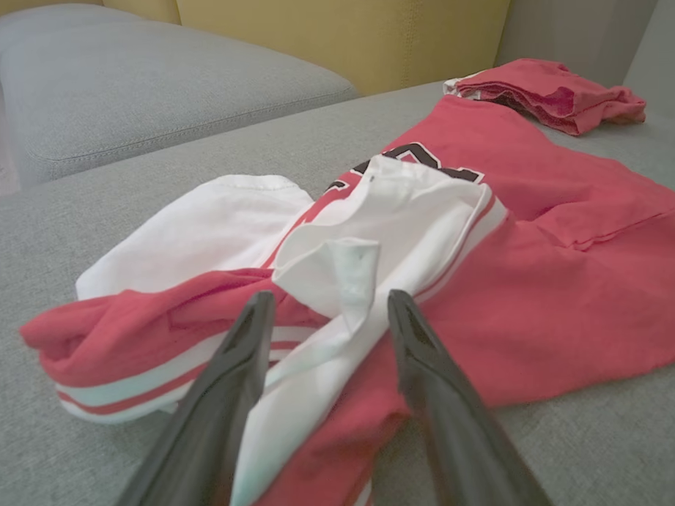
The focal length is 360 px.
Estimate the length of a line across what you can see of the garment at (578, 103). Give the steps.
True size ~ 17.5 cm
Edge pixels: (482, 71), (636, 122)
Size in the image = sqrt((636 - 482)**2 + (122 - 71)**2) = 162 px
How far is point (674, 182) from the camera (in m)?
0.282
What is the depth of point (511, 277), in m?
0.152
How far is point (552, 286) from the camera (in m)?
0.156
